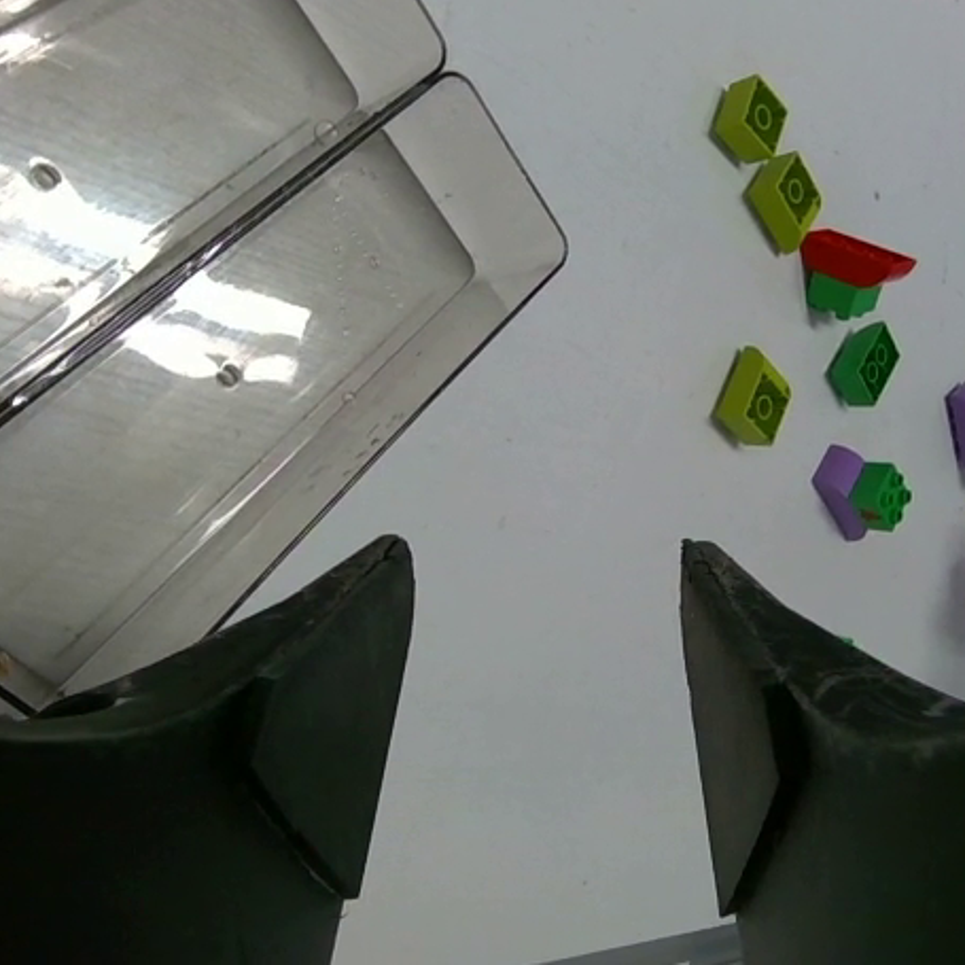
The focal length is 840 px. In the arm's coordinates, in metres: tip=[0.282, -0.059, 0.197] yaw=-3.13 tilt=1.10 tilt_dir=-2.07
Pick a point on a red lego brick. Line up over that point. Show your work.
Red lego brick: pixel (832, 253)
Spot straight below the gripper: (191, 513)
Error right in the image ≈ 0.358 m
Error up in the image ≈ 0.146 m
Image right, in the arm's axes = (cos(yaw), sin(yaw)) = (cos(-3.13), sin(-3.13)) = (-1.000, -0.012)
Image up, in the arm's axes = (-sin(yaw), cos(yaw)) = (0.012, -1.000)
Move = error right · image right + error up · image up = 0.358 · (-1.000, -0.012) + 0.146 · (0.012, -1.000) = (-0.356, -0.150) m
New position = tip + move = (0.282, -0.059) + (-0.356, -0.150) = (-0.074, -0.209) m
Length of the move = √((-0.356)² + (-0.150)²) = 0.386 m
Lined up before the move (within 0.02 m)? 0.386 ≥ 0.02, so no
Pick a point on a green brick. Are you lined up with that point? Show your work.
Green brick: pixel (756, 393)
Spot straight below the gripper: (191, 513)
Error right in the image ≈ 0.295 m
Error up in the image ≈ 0.059 m
Image right, in the arm's axes = (cos(yaw), sin(yaw)) = (cos(-3.13), sin(-3.13)) = (-1.000, -0.012)
Image up, in the arm's axes = (-sin(yaw), cos(yaw)) = (0.012, -1.000)
Move = error right · image right + error up · image up = 0.295 · (-1.000, -0.012) + 0.059 · (0.012, -1.000) = (-0.294, -0.063) m
New position = tip + move = (0.282, -0.059) + (-0.294, -0.063) = (-0.012, -0.122) m
Length of the move = √((-0.294)² + (-0.063)²) = 0.301 m
Lined up (within 0.02 m)? 0.301 ≥ 0.02, so no
